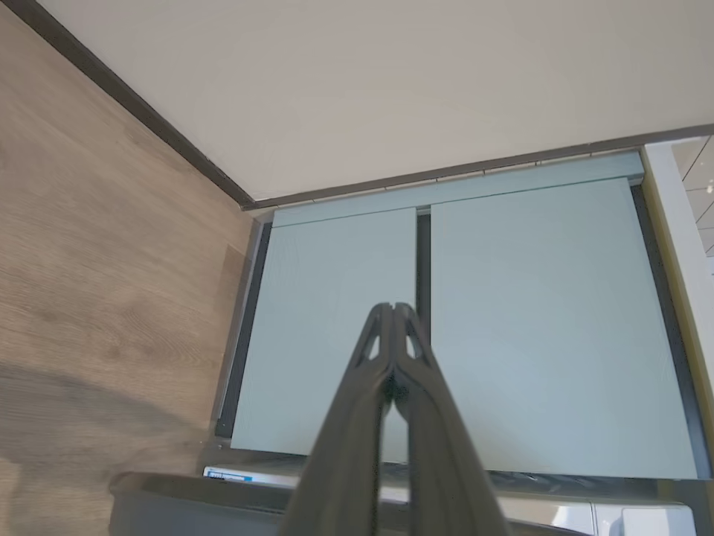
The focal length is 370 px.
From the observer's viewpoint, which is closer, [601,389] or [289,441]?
[601,389]

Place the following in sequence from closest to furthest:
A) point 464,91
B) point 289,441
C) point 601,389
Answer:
point 601,389
point 464,91
point 289,441

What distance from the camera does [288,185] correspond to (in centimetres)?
88.6

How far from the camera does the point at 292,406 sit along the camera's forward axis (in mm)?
698

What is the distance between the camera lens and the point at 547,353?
0.540 meters

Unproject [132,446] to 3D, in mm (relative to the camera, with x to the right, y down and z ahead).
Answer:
(-377, 301, 645)

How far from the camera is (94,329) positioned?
0.621 m

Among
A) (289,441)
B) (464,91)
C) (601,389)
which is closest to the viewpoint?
(601,389)

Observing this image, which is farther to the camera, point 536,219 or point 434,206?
point 434,206

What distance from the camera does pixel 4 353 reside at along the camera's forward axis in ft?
1.674

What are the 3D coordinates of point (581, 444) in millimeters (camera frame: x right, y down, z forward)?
(313, 247, 477)

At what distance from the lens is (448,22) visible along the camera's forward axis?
48.6 centimetres

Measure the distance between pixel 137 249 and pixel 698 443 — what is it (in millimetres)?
936

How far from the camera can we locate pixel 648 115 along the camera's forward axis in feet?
1.768

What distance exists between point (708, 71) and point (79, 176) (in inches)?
39.25

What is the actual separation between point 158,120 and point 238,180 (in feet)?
0.675

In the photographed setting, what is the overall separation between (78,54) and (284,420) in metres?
0.725

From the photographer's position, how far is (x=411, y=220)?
74.4 centimetres

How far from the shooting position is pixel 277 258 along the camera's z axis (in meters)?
0.869

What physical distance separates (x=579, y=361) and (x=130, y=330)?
74.7 centimetres

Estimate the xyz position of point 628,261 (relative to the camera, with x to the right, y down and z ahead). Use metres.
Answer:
(0.433, -0.009, 0.532)

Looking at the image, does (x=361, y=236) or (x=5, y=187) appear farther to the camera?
(x=361, y=236)

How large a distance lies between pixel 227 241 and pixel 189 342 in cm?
26.2
